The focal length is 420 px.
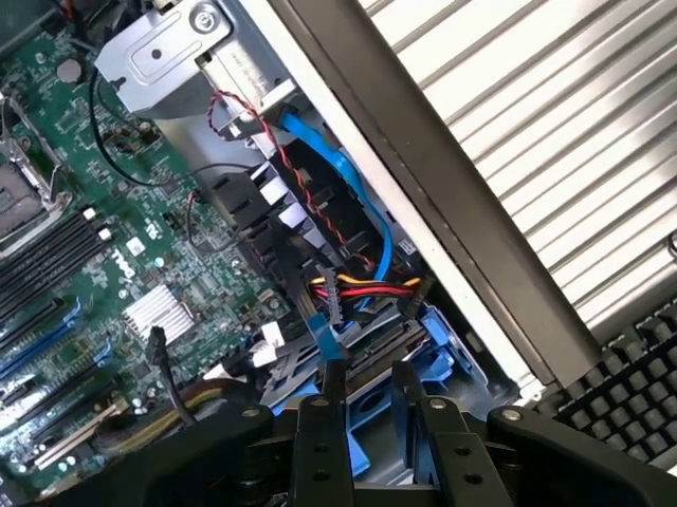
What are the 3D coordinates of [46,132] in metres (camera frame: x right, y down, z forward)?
(-0.248, -0.107, 0.350)

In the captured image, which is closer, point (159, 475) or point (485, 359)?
point (159, 475)

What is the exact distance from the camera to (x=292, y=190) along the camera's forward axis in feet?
0.88

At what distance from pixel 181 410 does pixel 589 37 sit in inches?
17.86

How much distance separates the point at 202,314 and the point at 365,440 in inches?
7.15

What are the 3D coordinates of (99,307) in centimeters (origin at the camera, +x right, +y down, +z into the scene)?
(-20.7, 4.3, 35.8)

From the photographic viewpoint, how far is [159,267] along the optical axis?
1.162 ft

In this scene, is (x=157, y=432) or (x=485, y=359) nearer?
(x=485, y=359)

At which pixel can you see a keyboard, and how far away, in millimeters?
(635, 390), 349 millimeters

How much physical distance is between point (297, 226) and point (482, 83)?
229 mm

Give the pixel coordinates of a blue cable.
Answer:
(348, 169)

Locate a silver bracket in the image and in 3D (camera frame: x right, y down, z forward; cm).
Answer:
(159, 58), at (-11.5, -12.8, 26.4)

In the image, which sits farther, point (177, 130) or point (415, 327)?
point (177, 130)

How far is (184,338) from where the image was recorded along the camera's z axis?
14.19 inches

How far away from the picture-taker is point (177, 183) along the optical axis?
0.35 metres

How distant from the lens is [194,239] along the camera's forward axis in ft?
1.17

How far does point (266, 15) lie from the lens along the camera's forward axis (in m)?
0.20

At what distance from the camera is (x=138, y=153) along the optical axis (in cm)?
35.1

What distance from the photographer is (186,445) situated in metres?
0.09

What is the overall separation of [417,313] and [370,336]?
0.03 metres
